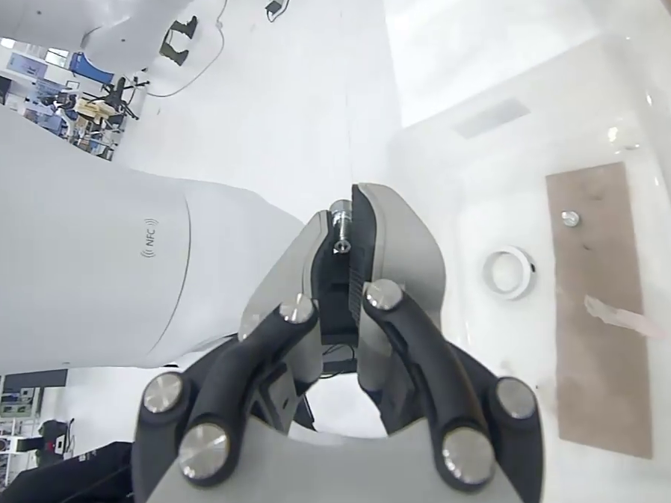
- Let me know the length of the brown card at (601, 355). [mm]
- 216 millimeters
- Please report the distance between the lens and the brown card at (601, 355). [mm]
- 264 millimeters
- what's the real distance the small silver nut at (569, 218) to the pale translucent scrap at (619, 319)
[mm]
- 85 millimeters
- depth from camera for the small metal bolt at (339, 218)
[mm]
- 126 millimeters
- Please report the distance between the lens and the pale translucent scrap at (619, 319). [mm]
- 261 millimeters
